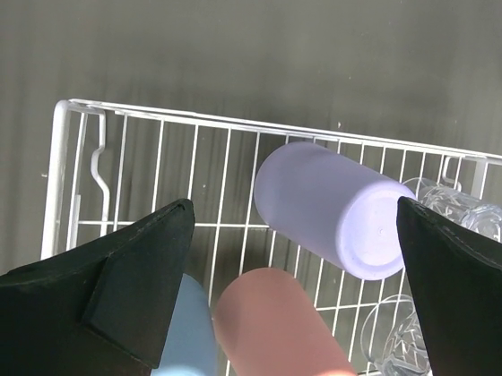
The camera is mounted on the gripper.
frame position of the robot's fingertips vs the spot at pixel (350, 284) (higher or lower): Higher.
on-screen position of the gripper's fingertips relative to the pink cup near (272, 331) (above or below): Above.
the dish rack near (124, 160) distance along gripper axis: 11.5 cm.
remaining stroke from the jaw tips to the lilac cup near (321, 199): 3.9 cm.
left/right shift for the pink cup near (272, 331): Left by 1.4 cm.
